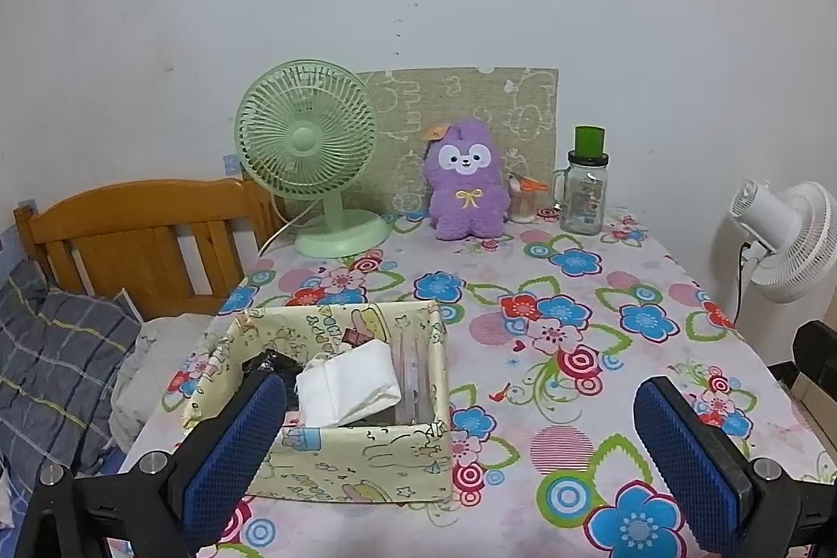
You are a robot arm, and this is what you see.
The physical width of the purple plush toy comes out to 5.0 inches.
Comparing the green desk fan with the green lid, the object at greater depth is the green lid.
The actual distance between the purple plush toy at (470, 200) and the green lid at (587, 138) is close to 8.9 inches.
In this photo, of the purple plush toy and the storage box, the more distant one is the purple plush toy.
